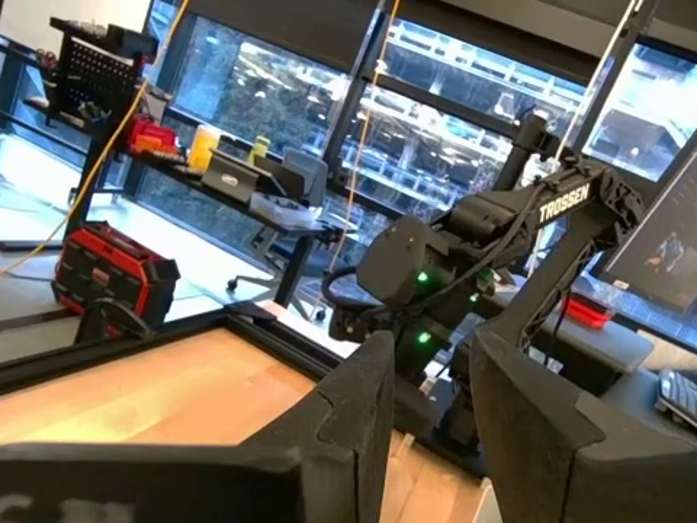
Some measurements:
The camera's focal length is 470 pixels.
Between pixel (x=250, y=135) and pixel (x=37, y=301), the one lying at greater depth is pixel (x=250, y=135).
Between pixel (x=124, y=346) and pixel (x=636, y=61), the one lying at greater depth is pixel (x=636, y=61).
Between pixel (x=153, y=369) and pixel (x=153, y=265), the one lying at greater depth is pixel (x=153, y=265).
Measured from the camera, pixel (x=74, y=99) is 7.2ft away.
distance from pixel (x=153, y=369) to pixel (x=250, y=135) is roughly 10.9ft
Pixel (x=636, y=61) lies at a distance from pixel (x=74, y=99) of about 10.2ft.
